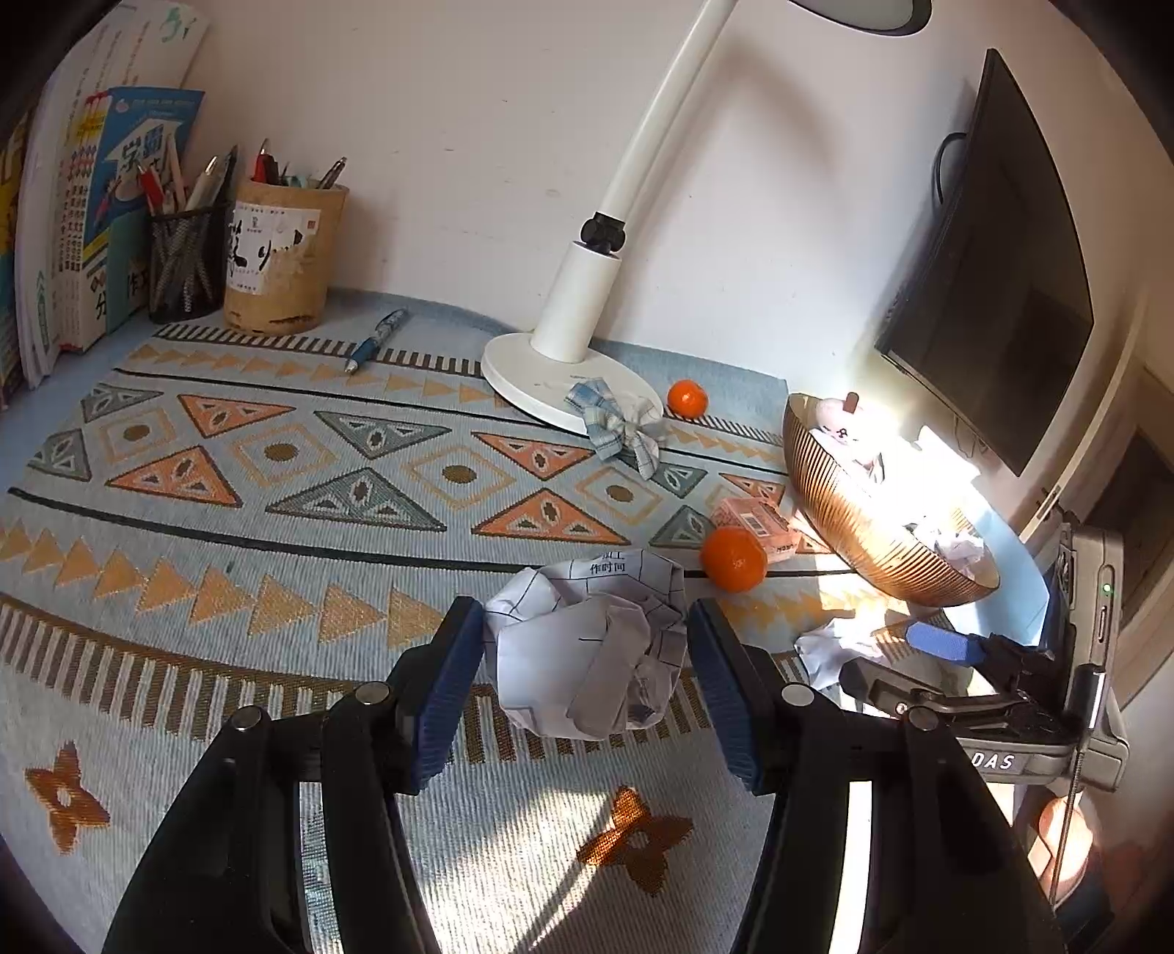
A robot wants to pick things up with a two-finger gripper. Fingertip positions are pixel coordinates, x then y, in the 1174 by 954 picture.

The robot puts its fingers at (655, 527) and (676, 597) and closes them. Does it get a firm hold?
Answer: No

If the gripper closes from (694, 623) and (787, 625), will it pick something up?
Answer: No

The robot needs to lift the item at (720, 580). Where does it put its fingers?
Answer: [[703, 531], [734, 619]]

